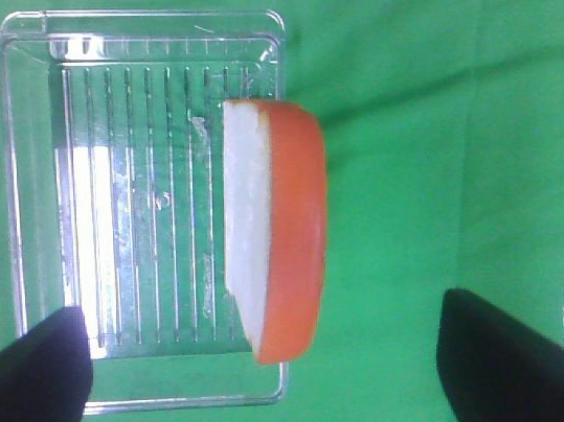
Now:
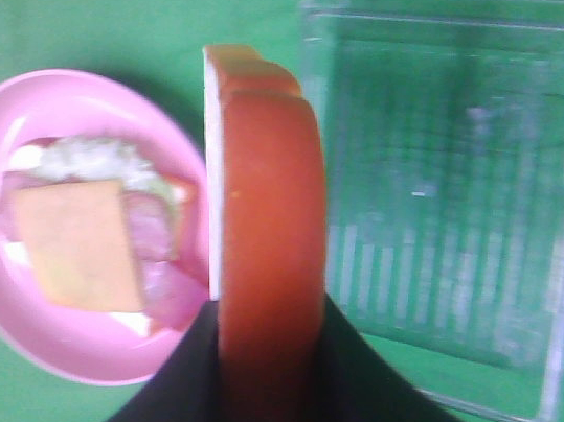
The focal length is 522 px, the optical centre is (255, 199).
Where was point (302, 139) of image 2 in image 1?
moved
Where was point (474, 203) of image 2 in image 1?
[208, 205]
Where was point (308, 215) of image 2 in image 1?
moved
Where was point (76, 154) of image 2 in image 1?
out of view
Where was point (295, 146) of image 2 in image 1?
moved
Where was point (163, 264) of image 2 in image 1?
out of view
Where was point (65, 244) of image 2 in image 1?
out of view
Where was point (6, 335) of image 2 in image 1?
out of view
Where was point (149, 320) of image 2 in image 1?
out of view
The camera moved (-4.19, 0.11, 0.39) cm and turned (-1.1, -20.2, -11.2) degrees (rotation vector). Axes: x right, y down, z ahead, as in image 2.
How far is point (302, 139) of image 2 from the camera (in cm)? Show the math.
In image 1: it moved, so can't triangulate
Depth by eye ≈ 8.6 cm
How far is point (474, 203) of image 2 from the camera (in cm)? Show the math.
In image 1: (208, 205)
Lens distortion: small
With the camera's turn undone = (208, 205) rotated by (1.1, 20.2, 11.2) degrees = (395, 204)
Parallax in x = 395 - 474 = -79 px
Pixels from centre = 395 - 255 = 140 px
Depth = (focal length × move right - pixels from centre × move ahead) / parallax = (522 × (-4.19) - 140 × 0.39) / (-79) = (-2187.18 - 54.6) / (-79) = -2241.78 / (-79) = 28.4 cm
